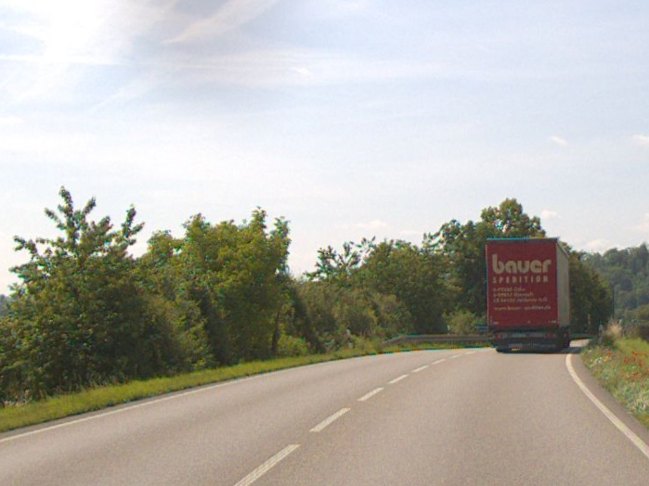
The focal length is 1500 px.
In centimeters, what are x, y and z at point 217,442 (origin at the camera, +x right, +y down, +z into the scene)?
(-119, 215, 1701)

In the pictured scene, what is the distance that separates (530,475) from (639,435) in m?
4.52

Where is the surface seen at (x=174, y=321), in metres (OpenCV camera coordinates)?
(-4.12, 2.08, 41.99)

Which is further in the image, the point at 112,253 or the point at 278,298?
the point at 278,298

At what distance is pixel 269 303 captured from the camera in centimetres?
5468

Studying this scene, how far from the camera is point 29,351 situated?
37.9 m

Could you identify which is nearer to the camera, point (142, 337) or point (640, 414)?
point (640, 414)

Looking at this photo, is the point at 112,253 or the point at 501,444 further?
the point at 112,253

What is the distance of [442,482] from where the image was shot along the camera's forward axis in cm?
1284

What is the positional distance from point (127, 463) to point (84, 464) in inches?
20.0

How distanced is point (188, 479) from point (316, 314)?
2120 inches

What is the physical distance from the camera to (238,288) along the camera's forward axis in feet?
172

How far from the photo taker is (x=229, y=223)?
5606cm

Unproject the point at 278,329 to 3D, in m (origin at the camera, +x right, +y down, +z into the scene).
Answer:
(-1.76, 3.17, 57.68)

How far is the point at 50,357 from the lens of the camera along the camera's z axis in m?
37.9

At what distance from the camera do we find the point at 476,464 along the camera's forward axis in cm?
1436

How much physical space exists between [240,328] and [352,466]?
39273 millimetres

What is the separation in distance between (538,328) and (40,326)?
20371 mm

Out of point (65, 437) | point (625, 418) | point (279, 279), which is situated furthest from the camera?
point (279, 279)

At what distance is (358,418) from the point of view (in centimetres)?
2001

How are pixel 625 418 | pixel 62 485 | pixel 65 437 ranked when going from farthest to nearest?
1. pixel 625 418
2. pixel 65 437
3. pixel 62 485

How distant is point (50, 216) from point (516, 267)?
19711mm

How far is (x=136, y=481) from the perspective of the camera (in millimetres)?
13122
